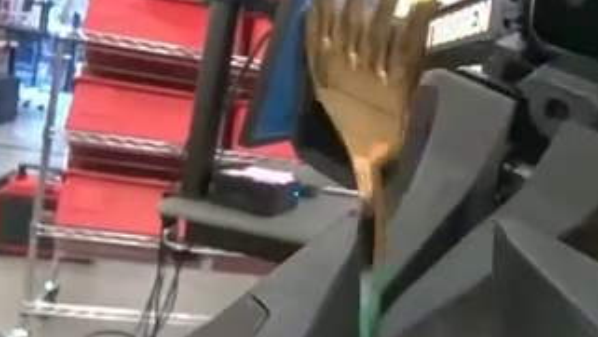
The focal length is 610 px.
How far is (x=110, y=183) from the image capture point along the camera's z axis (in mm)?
2310

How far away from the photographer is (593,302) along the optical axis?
0.07m

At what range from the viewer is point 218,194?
3.362 feet

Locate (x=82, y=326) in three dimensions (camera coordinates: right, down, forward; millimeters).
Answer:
(-848, 628, 2563)

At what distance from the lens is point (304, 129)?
8.83 inches

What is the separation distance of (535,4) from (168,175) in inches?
87.61

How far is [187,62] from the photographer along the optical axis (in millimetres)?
2210

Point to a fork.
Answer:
[371,45]

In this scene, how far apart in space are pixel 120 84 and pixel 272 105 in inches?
58.58

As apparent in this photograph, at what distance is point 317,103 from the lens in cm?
21.6

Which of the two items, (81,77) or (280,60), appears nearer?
(280,60)

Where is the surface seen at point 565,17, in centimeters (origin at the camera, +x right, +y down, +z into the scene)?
(7.6, -4.3, 16.2)

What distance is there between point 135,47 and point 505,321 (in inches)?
86.50

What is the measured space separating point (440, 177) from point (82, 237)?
228.6 centimetres

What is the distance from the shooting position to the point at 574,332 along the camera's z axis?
0.07 metres

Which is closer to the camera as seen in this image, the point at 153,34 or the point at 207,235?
the point at 207,235

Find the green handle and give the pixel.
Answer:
[367, 302]

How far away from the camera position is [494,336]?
0.433ft

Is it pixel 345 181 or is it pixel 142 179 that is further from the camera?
pixel 142 179
